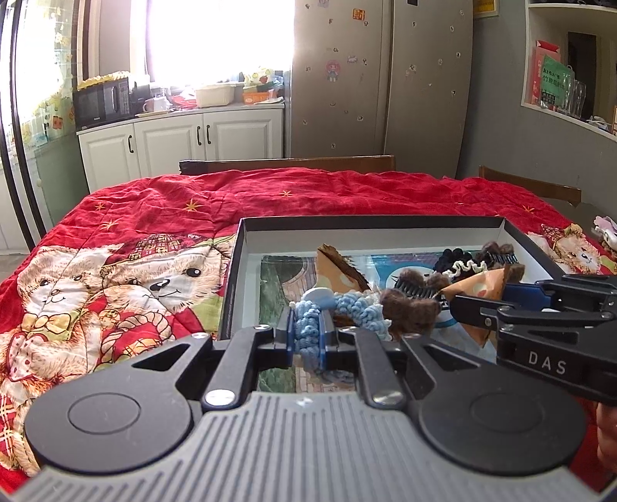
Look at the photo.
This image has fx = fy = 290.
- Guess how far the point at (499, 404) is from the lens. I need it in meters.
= 0.048
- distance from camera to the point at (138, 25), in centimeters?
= 131.4
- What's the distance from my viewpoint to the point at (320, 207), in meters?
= 0.373
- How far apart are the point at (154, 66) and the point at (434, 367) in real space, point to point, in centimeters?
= 230.1
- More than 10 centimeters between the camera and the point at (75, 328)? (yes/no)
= Yes
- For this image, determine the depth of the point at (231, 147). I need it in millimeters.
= 1544
